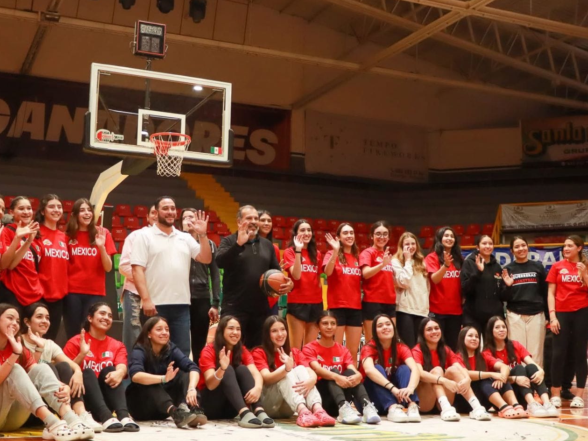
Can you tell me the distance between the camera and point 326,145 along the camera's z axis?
62.5 ft

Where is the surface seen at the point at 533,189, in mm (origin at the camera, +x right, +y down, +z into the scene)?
(6211, -792, 19384)

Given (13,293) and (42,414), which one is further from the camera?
(13,293)

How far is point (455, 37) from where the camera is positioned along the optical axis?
54.7 ft

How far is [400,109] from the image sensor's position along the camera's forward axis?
20127 mm

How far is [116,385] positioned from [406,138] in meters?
15.7

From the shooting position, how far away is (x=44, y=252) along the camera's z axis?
5.65 metres

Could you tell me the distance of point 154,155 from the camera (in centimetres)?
882

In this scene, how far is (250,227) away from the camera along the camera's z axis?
6.03m

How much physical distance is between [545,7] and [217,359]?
13538mm

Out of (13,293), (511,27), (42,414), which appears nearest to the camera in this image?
(42,414)

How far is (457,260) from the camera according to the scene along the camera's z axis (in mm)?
7311

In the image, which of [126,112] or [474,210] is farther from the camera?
[474,210]

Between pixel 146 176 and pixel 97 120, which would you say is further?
pixel 146 176

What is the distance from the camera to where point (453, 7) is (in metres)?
12.7

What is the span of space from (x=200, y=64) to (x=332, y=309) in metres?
12.0

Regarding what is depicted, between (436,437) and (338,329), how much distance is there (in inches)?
79.0

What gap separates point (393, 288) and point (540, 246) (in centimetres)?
823

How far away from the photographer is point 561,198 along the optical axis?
19033 mm

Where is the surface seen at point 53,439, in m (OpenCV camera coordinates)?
(-1.46, 1.33, 4.48)

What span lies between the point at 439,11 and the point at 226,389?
12983mm

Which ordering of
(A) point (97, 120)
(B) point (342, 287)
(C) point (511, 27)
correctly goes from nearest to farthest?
1. (B) point (342, 287)
2. (A) point (97, 120)
3. (C) point (511, 27)

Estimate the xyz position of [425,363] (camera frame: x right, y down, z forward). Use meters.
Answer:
(1.11, 1.21, 6.31)
